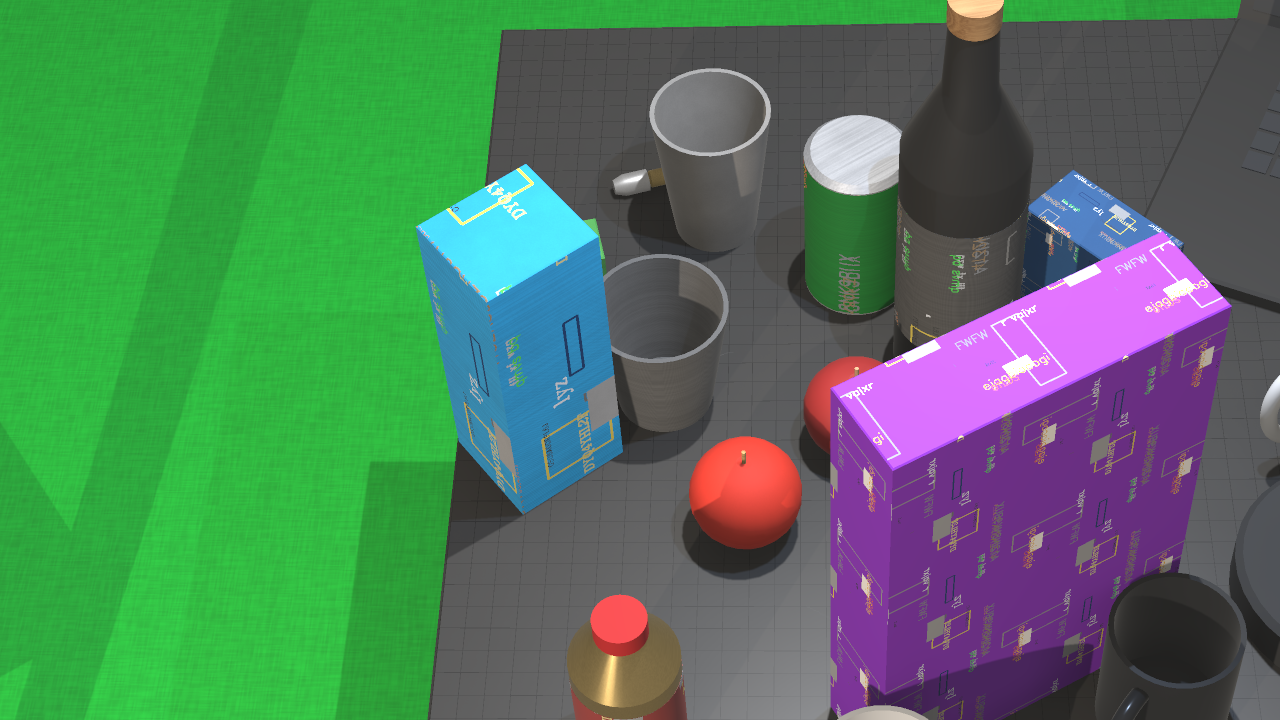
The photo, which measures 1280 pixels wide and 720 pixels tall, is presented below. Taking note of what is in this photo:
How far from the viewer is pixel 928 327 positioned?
57.80 inches

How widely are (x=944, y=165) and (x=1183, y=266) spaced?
21.2cm

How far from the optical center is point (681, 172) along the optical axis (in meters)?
1.535

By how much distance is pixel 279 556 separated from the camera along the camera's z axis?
2.416m

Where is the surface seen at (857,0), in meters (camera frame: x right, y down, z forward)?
(0.254, -0.419, 2.852)

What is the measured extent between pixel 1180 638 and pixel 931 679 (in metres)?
0.167

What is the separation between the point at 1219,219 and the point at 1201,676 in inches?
13.32

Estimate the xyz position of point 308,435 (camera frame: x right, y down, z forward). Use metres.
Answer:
(-0.340, 0.077, 2.507)

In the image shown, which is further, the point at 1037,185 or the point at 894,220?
the point at 1037,185

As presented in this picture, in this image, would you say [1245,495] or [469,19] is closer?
[1245,495]

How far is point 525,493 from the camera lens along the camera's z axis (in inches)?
57.66

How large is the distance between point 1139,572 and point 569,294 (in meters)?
0.347

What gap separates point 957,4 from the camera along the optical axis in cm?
129.9

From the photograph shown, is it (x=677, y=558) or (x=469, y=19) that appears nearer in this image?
(x=677, y=558)

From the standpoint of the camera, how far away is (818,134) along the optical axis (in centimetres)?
149.2

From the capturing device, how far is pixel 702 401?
1.499 meters

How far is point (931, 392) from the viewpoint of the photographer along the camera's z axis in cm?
114.6
